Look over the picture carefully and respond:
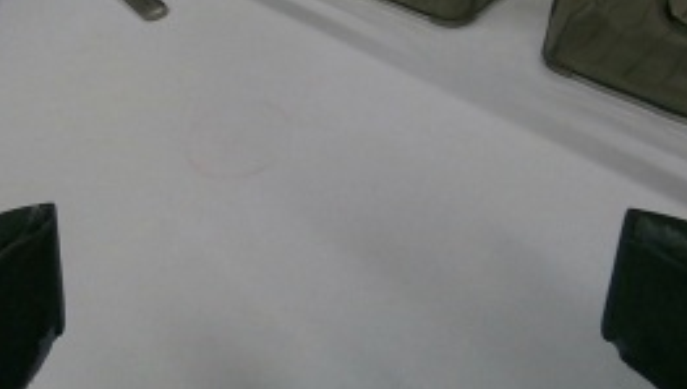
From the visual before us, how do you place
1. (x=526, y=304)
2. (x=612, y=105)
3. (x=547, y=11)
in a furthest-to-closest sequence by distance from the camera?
(x=547, y=11), (x=612, y=105), (x=526, y=304)

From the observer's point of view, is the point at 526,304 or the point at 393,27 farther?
the point at 393,27

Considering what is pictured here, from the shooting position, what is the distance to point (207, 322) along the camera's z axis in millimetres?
160

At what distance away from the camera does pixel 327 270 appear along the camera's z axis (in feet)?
0.550

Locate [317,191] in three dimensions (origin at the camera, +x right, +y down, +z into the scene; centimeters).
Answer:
(-0.9, -0.1, 18.7)

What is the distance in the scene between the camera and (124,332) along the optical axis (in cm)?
15.9

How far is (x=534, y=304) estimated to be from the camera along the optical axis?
0.515ft

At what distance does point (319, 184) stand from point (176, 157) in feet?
0.182

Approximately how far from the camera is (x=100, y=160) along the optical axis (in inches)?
8.02

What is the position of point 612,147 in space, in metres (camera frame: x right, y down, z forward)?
(0.083, -0.015, 0.188)

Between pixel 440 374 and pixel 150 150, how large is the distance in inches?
5.05

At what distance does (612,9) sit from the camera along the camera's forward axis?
7.28 inches

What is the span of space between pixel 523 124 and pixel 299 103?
7.9 centimetres

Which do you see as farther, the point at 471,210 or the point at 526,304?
the point at 471,210

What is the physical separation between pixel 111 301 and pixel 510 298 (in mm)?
115

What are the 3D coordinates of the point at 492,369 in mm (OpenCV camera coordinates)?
(36, 43, 147)

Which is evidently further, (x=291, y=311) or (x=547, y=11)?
(x=547, y=11)

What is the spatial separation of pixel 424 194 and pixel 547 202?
35 mm

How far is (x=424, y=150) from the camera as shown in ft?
0.638

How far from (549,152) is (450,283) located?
0.192 ft

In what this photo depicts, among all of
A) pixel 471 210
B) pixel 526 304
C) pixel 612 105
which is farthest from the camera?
pixel 612 105

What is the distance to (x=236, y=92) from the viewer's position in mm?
221

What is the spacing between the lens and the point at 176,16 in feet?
0.854
